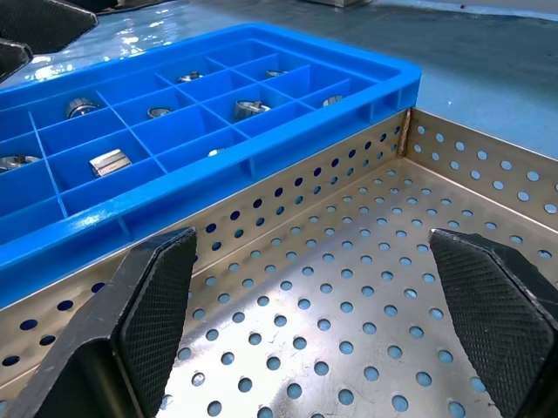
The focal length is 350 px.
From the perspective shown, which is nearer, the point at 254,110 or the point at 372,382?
the point at 372,382

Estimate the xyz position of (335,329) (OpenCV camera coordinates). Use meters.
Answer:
(0.029, 0.057, 0.163)

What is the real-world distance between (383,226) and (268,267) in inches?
2.96

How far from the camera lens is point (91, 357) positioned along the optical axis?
0.186 ft

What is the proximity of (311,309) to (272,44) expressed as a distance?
28.2 cm

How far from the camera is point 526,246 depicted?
189 millimetres

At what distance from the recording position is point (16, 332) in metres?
0.15

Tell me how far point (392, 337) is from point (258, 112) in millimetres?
187

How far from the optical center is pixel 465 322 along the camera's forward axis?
83mm

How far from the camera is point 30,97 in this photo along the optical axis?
0.29 metres

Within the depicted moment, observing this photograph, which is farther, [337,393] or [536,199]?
[536,199]

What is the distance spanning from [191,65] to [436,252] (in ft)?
1.09

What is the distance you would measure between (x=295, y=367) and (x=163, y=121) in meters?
0.20

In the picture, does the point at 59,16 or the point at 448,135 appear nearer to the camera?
the point at 59,16

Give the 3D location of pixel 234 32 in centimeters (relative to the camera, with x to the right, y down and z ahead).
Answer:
(-4.2, -19.0, 36.6)

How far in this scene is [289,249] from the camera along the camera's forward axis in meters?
0.20

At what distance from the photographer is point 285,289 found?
7.23 inches

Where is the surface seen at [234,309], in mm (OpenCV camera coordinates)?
(-20, 51, 176)

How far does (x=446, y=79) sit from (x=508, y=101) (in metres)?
0.07

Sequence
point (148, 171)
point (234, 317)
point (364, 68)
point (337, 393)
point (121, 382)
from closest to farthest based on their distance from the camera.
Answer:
1. point (121, 382)
2. point (337, 393)
3. point (234, 317)
4. point (148, 171)
5. point (364, 68)

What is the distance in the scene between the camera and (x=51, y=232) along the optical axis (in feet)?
0.47

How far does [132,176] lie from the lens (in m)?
0.21

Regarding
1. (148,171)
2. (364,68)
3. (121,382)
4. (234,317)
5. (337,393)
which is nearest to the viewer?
(121,382)
